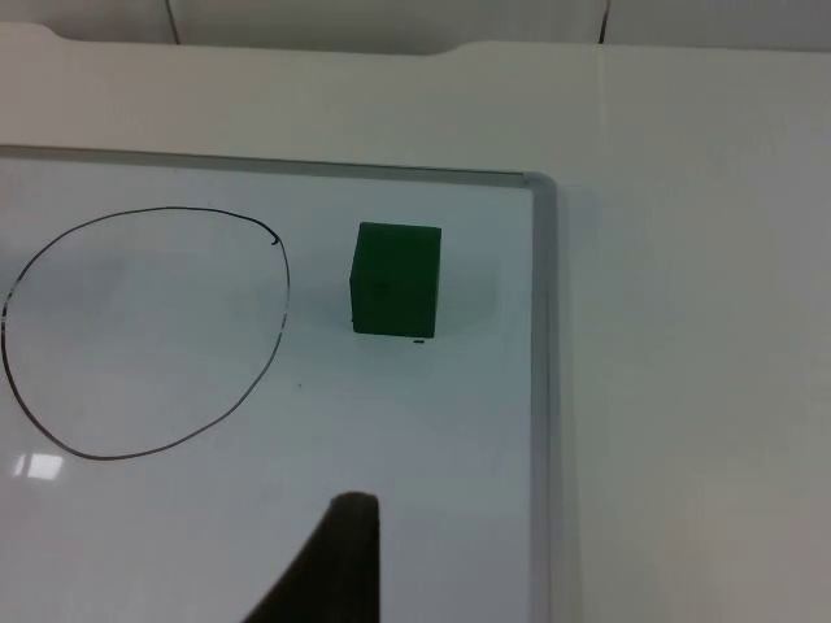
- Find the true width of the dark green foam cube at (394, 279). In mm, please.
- Something like 50 mm.
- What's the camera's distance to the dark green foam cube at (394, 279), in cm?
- Somewhere near 45.3 cm.
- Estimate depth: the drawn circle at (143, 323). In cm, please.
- Depth: 49.8 cm.
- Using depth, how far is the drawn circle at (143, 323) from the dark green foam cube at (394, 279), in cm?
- I get 16.6 cm.
